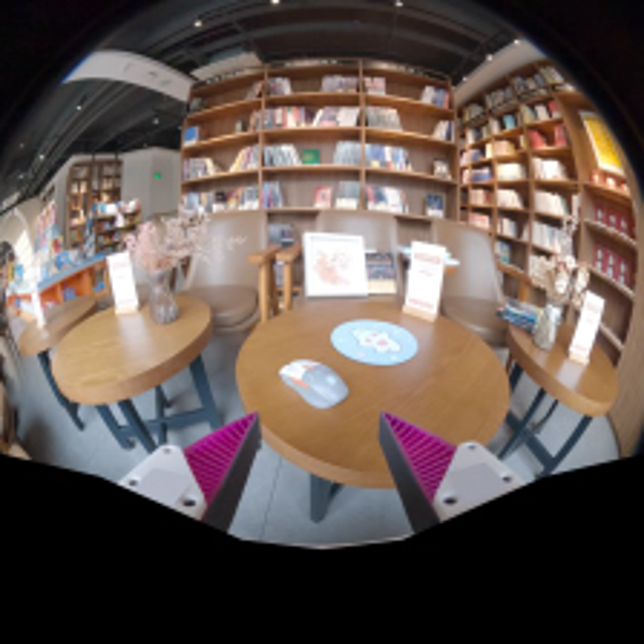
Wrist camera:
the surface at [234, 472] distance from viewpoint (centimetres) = 9
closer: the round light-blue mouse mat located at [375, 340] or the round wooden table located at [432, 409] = round wooden table
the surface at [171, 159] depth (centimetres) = 474
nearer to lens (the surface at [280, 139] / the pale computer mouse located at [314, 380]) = pale computer mouse located at [314, 380]
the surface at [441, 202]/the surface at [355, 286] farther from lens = surface at [441, 202]
